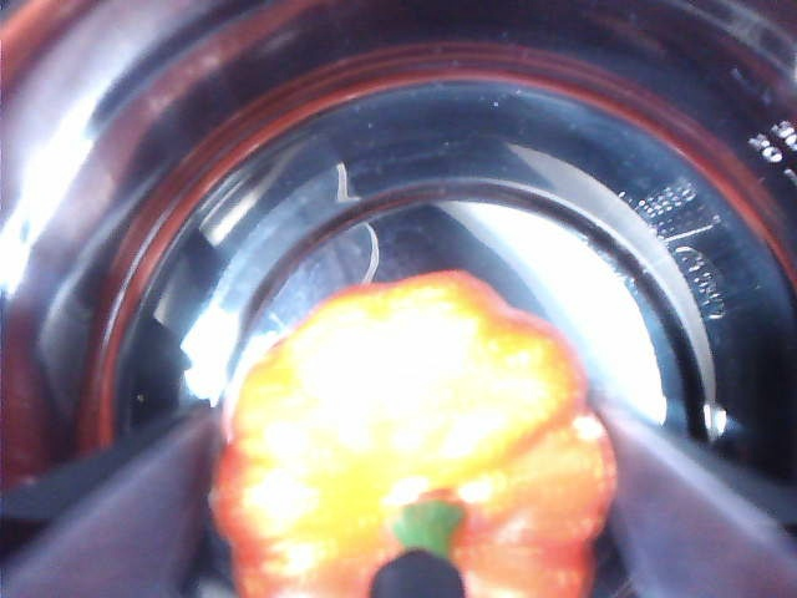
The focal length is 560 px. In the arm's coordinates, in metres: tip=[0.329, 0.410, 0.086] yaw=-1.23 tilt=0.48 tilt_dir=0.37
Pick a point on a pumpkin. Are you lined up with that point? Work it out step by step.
Pumpkin: at (416, 436)
Going straight down, the gripper lands at: (407, 405)
Offset right in the picture ~ 0.002 m
Offset up in the picture ~ -0.003 m
Picture right, in the arm's axes = (cos(yaw), sin(yaw)) = (cos(-1.23), sin(-1.23)) = (0.334, -0.942)
Picture up, in the arm's axes = (-sin(yaw), cos(yaw)) = (0.942, 0.334)
Move = offset right * picture right + offset up * picture up = 0.002 * (0.334, -0.942) + (-0.003) * (0.942, 0.334) = (-0.002, -0.003) m
Goal = tip + move = (0.329, 0.410) + (-0.002, -0.003) = (0.327, 0.407) m
Distance to move = sqrt((-0.002)**2 + (-0.003)**2) = 0.004 m
Lined up (within 0.02 m)? 0.004 < 0.02, so yes
